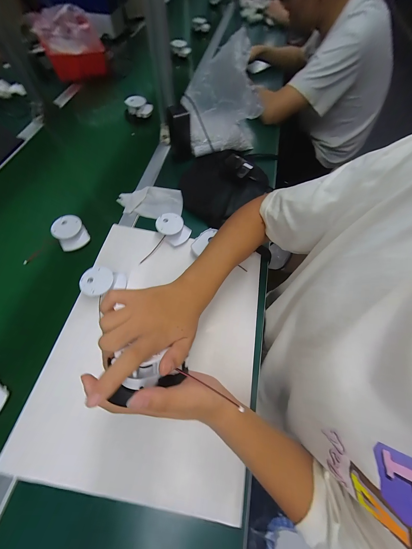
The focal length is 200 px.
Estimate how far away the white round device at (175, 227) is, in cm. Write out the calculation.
Edge pixels: (161, 215), (185, 242)
Real size ≈ 8.9 cm
Size in the image = √((185 − 161)² + (242 − 215)²) = 36 px
Depth = focal length × real size ÷ size in the image = 200 × 8.9 ÷ 36 = 49.4 cm
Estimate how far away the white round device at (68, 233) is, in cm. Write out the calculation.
Edge pixels: (60, 217), (79, 249)
Real size ≈ 8.8 cm
Size in the image = √((79 − 60)² + (249 − 217)²) = 37 px
Depth = focal length × real size ÷ size in the image = 200 × 8.8 ÷ 37 = 47.6 cm
